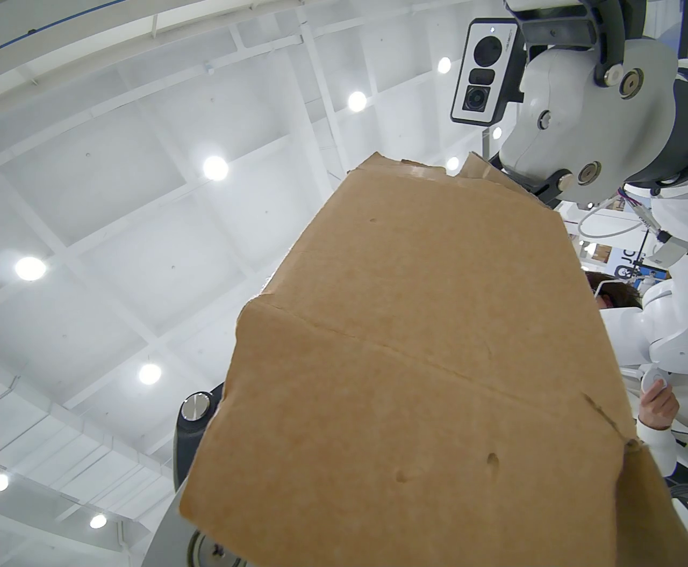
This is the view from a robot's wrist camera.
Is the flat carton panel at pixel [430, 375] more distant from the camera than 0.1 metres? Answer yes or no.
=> No
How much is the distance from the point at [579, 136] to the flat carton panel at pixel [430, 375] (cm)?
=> Roughly 12.5 centimetres
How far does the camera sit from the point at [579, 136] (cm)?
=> Roughly 9.6 centimetres
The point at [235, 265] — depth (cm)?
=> Roughly 423.8 centimetres
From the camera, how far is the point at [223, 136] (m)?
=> Roughly 3.553 metres
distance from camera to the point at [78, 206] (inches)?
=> Roughly 129.5 inches
